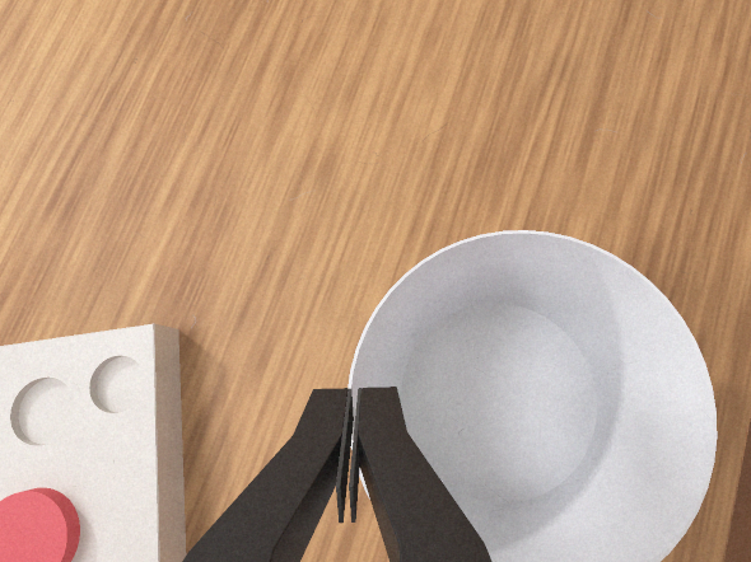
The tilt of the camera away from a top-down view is 14 degrees.
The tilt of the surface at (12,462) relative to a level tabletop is 0 degrees.
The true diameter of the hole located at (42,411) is 3.1 cm.
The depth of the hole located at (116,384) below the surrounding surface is 0.5 cm.
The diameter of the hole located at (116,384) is 2.7 cm.
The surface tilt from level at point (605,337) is 80 degrees.
